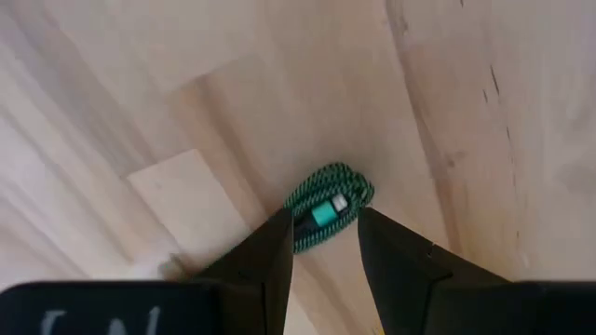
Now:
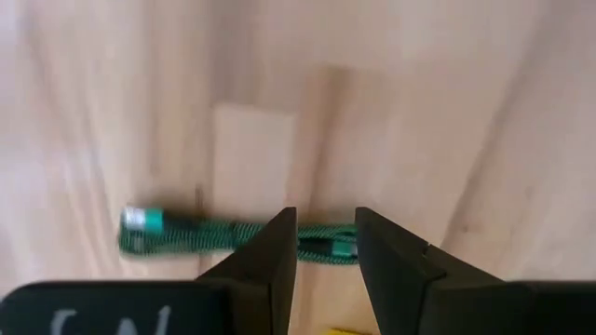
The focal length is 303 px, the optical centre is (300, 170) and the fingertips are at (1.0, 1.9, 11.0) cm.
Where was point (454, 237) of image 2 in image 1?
[447, 179]
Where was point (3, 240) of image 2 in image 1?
out of view
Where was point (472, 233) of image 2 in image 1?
[459, 162]
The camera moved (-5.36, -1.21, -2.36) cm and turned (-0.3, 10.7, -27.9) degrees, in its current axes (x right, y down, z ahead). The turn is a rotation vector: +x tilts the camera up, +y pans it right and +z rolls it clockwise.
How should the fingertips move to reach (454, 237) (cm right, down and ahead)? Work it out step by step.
Match in image 1: (447, 179)
Lens distortion: small
With the camera's turn undone = (447, 179) rotated by (0.3, -10.7, 27.9) degrees = (365, 227)
Shift in x = 365 − 454 = -89 px
Pixels from centre = 365 − 300 = 65 px
Depth = (focal length × move right − pixels from centre × move ahead) ÷ shift = (303 × (-5.36) − 65 × (-2.36)) ÷ (-89) = (-1624.08 − (-153.4)) ÷ (-89) = -1470.68 ÷ (-89) = 16.5 cm
Right of the camera = (x − centre x) × depth ÷ focal length = (454 − 300) × 16.5 ÷ 303 = 8.4 cm
Down from the camera = (y − centre y) × depth ÷ focal length = (237 − 170) × 16.5 ÷ 303 = 3.6 cm
From the fingertips = (right, down, depth) − fingertips = (8.4, 3.6, 16.5) − (1.0, 1.9, 11.0) = (7.4, 1.7, 5.5) cm
Between the fingers? no
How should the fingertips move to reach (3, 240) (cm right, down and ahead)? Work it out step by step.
Match in image 1: out of view, so can't triangulate
Depth by eye ≈ 21.6 cm
Right of the camera ≈ -21.5 cm
Down from the camera ≈ 5.1 cm
From the fingertips = (right, down, depth) − fingertips = (-21.5, 5.1, 21.6) − (1.0, 1.9, 11.0) = (-22.5, 3.2, 10.6) cm
Between the fingers? no
